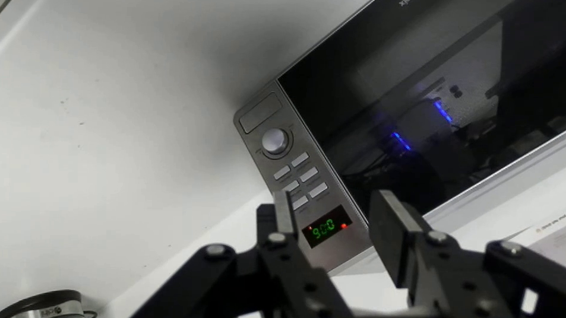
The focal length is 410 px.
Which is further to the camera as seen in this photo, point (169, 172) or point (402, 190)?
point (169, 172)

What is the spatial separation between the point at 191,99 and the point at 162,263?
52.5 centimetres

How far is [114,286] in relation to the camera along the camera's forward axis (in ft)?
2.855

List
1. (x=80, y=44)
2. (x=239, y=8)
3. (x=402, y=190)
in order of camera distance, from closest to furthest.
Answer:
(x=80, y=44) → (x=239, y=8) → (x=402, y=190)

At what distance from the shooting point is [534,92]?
420 mm

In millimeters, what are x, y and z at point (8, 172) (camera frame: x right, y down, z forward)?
(-314, 15, 441)

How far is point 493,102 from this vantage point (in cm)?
43.0

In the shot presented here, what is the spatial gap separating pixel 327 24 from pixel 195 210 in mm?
416

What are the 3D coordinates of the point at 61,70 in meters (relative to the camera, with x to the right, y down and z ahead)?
(-0.208, -0.083, 0.369)

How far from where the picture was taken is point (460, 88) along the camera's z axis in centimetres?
44.2

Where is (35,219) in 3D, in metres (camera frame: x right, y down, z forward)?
(-0.342, 0.083, 0.537)

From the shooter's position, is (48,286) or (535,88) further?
(48,286)

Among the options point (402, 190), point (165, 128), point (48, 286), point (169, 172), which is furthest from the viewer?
point (48, 286)

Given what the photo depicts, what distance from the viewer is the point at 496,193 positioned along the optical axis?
0.455 meters

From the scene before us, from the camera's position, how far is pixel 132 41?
38.2cm

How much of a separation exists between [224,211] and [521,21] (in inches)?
22.62

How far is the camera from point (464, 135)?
0.434m

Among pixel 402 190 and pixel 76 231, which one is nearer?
pixel 402 190

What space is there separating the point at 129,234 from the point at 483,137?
57.0 cm

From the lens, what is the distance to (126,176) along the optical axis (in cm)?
55.6

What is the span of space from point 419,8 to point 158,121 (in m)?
0.330

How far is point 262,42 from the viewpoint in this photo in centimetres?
46.9

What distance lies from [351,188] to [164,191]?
0.322 meters
